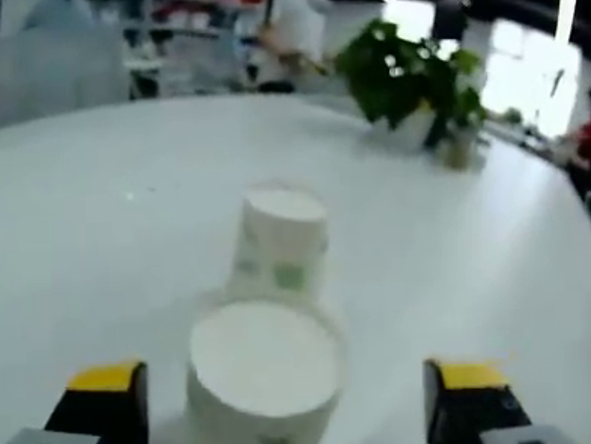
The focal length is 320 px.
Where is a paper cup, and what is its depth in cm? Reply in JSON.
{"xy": [283, 234], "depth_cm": 17.4}
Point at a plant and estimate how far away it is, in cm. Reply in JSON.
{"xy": [397, 76], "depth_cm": 57.5}
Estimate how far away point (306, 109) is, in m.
0.971
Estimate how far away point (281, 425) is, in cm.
8.1
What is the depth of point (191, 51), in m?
2.215
